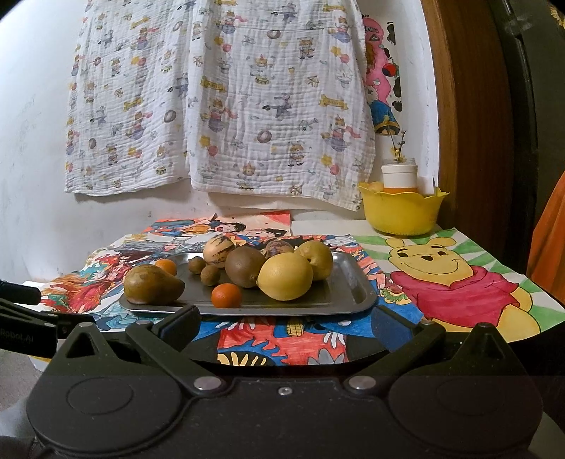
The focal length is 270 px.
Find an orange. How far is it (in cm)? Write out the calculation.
Pixel: (226, 294)
Edge pixels: (210, 295), (242, 295)
Span in the image = 242 - 210 = 32 px
Physical span ≈ 3.4 cm
Distance = focal length × physical span / span in the image = 270 × 3.4 / 32 = 28.7 cm
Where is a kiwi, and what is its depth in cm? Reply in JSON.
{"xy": [245, 265], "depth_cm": 32.4}
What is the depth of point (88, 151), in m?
0.64
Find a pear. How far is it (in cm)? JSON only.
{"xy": [152, 284], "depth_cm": 26.4}
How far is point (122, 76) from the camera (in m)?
0.56
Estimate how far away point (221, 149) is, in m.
0.60
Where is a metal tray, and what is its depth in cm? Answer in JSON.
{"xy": [357, 282], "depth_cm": 31.5}
